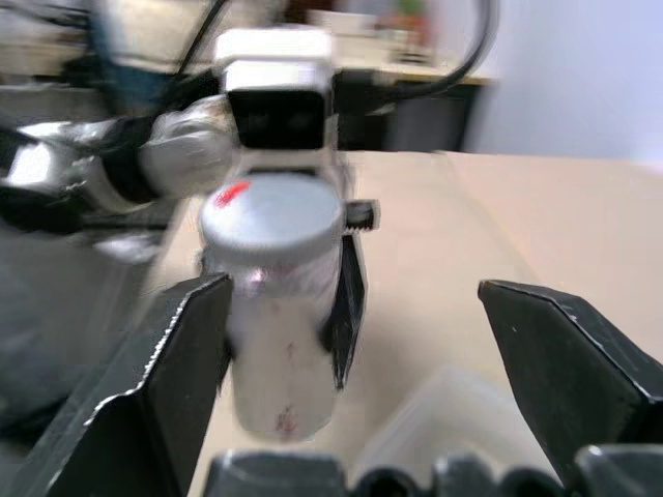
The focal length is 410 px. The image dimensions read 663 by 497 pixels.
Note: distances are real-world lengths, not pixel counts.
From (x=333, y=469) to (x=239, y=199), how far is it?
106mm

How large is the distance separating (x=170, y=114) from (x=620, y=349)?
0.883ft

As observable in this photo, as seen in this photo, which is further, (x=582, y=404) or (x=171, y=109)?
(x=171, y=109)

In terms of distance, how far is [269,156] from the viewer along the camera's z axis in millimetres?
187

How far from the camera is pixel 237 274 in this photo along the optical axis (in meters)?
0.13

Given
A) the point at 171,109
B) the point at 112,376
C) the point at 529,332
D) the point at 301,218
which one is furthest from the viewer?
the point at 171,109

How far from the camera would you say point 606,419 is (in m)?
0.06

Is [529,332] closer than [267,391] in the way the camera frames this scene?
Yes

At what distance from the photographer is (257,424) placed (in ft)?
0.54

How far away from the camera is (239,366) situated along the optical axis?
0.497ft

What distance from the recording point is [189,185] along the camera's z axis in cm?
28.7

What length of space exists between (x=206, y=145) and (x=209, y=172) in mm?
21

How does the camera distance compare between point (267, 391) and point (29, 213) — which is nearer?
point (267, 391)

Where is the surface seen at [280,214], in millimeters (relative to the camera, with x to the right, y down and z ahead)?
(-16, -11, 136)

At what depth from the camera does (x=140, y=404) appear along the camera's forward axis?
5.8cm

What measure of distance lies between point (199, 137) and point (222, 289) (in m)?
0.19

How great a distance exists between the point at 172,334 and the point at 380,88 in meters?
0.14

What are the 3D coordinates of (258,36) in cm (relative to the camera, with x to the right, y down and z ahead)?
(-2.7, -8.1, 15.7)

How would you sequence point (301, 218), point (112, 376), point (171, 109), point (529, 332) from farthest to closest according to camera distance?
point (171, 109)
point (301, 218)
point (529, 332)
point (112, 376)

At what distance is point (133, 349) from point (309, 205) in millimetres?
87

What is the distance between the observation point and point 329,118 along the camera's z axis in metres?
0.17

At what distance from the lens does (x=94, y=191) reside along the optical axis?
290 mm

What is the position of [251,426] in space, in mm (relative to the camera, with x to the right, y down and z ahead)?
(-31, 74, 168)
